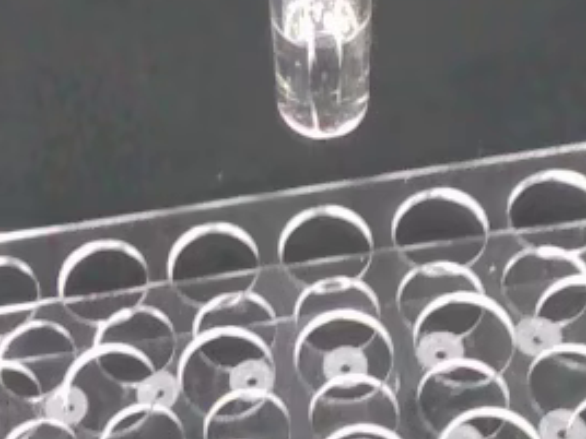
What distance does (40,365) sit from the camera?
33.5 centimetres

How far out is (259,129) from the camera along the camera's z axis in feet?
1.251

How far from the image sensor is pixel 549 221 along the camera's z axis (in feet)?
1.105

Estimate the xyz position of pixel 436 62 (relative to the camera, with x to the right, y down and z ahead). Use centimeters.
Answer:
(4.1, -4.5, 38.5)

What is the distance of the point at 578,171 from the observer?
0.941 feet

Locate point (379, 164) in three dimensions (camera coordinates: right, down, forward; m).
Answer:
(0.024, -0.015, 0.372)

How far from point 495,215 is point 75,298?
109 mm

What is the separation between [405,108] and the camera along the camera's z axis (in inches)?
14.97

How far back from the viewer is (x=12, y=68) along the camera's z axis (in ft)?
1.311

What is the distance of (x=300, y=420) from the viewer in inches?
12.84

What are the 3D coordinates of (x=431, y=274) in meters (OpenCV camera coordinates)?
(0.034, 0.013, 0.333)

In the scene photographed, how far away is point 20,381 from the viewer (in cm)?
33.5

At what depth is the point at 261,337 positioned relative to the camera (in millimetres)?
336

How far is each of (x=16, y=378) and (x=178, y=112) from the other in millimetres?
96
